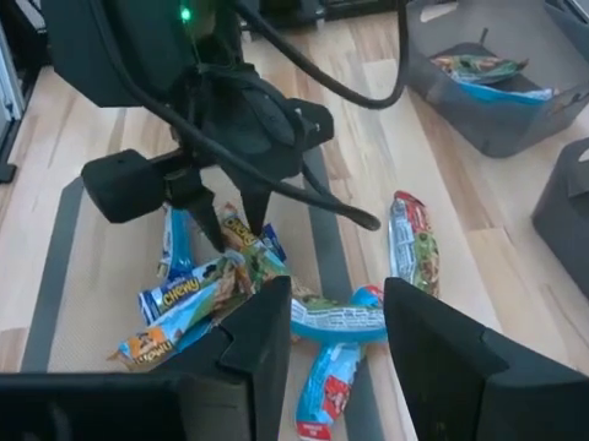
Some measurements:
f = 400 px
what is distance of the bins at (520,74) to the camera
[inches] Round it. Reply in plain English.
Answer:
The bins at (520,74) lies at roughly 19 inches from the camera.
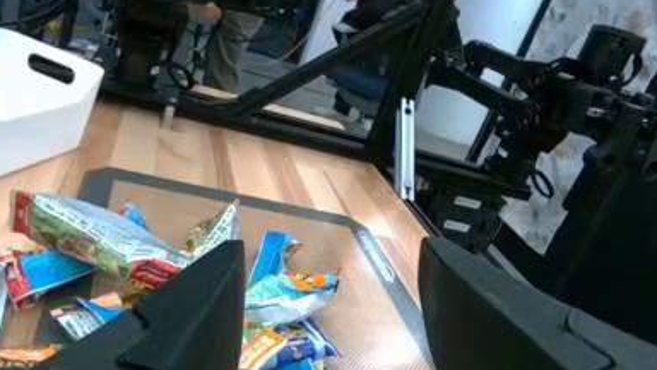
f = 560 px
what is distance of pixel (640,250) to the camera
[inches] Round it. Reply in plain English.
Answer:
Pixel (640,250) lies at roughly 96 inches from the camera.
